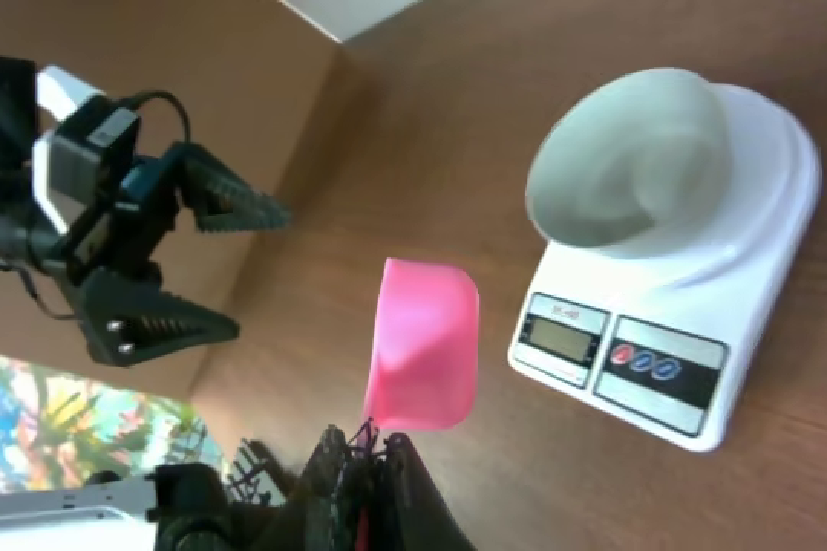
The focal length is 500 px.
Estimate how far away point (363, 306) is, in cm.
61.4
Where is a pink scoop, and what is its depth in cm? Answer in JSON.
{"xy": [421, 383], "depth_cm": 10.4}
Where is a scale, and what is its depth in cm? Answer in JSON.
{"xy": [640, 328], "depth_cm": 31.2}
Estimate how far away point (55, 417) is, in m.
2.356
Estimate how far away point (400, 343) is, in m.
0.106
